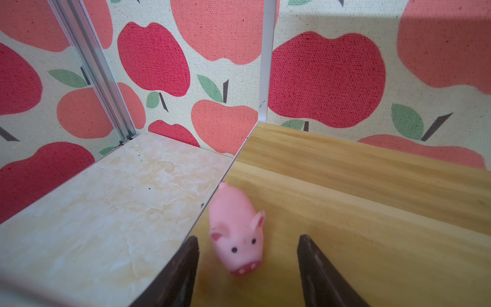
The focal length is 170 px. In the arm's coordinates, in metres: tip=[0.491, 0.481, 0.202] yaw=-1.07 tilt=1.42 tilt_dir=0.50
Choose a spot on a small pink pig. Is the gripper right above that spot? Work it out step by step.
Small pink pig: at (236, 223)
Where the gripper would land: (245, 244)
Error right in the image ≈ -0.005 m
Error up in the image ≈ 0.007 m
Image right, in the arm's axes = (cos(yaw), sin(yaw)) = (cos(-1.07), sin(-1.07)) = (0.480, -0.877)
Image up, in the arm's axes = (-sin(yaw), cos(yaw)) = (0.877, 0.480)
Move = error right * image right + error up * image up = -0.005 * (0.480, -0.877) + 0.007 * (0.877, 0.480) = (0.004, 0.008) m
New position = tip + move = (0.491, 0.481) + (0.004, 0.008) = (0.495, 0.489) m
Distance to move = sqrt(0.004^2 + 0.008^2) = 0.009 m
Lined up (within 0.02 m)? 0.009 < 0.02, so yes
